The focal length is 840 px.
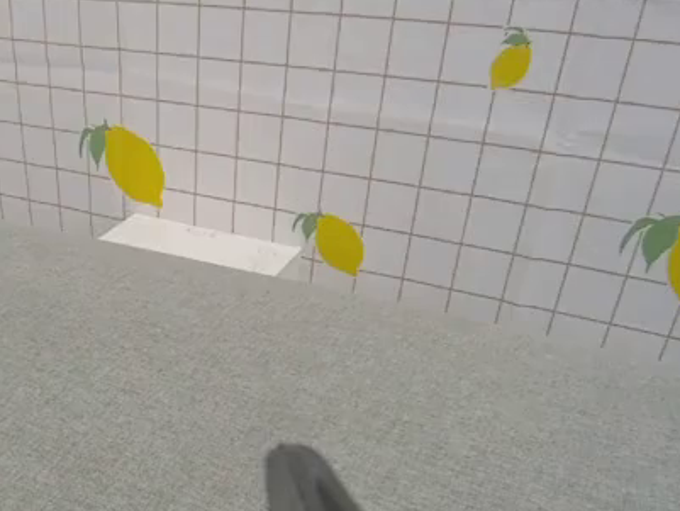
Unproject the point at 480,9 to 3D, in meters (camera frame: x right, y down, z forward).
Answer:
(0.111, -0.208, 0.828)

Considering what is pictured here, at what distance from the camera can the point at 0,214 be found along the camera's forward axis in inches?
43.16

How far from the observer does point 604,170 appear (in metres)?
0.849

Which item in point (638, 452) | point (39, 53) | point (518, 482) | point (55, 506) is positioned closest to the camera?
point (55, 506)

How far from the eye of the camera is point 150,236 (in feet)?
3.139

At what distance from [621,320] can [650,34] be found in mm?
255

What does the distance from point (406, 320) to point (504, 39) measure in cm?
49.7

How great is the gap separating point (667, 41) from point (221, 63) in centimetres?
38.9

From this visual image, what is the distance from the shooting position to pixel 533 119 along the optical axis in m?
0.851

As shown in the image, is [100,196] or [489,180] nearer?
[489,180]

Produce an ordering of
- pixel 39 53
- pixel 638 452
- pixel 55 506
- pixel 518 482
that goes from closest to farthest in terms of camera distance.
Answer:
pixel 55 506 < pixel 518 482 < pixel 638 452 < pixel 39 53

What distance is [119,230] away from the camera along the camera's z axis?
3.212ft

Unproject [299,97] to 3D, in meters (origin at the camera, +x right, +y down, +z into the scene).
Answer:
(-0.044, -0.158, 0.904)

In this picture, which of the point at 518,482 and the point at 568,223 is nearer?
the point at 518,482

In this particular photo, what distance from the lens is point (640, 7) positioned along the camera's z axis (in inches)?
31.31

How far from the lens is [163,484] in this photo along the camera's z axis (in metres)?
0.258

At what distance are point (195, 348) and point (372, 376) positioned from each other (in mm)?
69

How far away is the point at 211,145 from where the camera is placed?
0.956 m

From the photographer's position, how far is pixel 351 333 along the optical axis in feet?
1.225

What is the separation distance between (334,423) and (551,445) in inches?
2.82

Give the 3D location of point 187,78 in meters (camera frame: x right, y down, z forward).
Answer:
(-0.161, -0.191, 0.931)

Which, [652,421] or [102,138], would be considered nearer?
[652,421]

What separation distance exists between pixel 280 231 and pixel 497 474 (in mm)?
694
